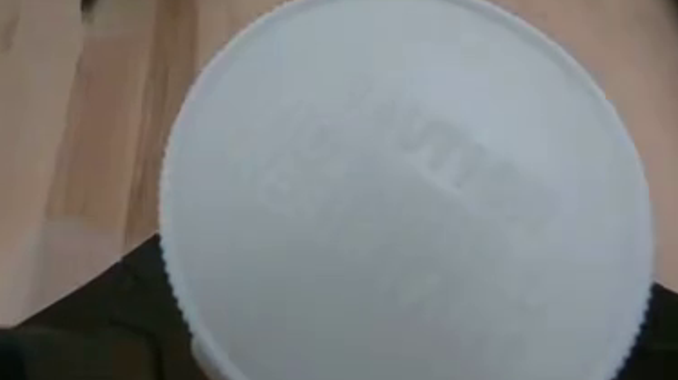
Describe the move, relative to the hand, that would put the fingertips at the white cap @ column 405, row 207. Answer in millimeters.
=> Go 1 millimetre right, 25 millimetres up and 43 millimetres back.
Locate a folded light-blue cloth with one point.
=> The camera can't see the folded light-blue cloth from here.
